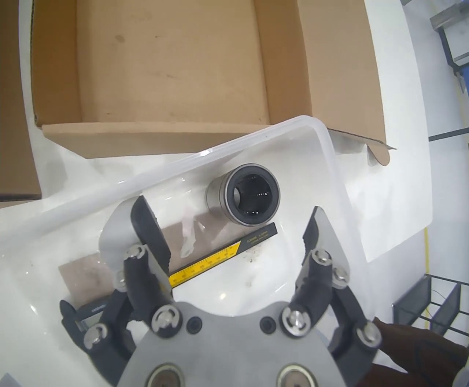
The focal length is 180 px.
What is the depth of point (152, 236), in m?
0.10
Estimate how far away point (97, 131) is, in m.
0.10
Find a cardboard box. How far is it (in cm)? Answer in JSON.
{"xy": [126, 77], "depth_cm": 16.5}
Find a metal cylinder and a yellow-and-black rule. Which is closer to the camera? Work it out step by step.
Metal cylinder: at (225, 199), depth ~ 13.5 cm
Yellow-and-black rule: at (238, 246), depth ~ 20.8 cm
Depths: 13.5 < 20.8
Closer to the camera: metal cylinder
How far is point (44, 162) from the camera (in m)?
0.15
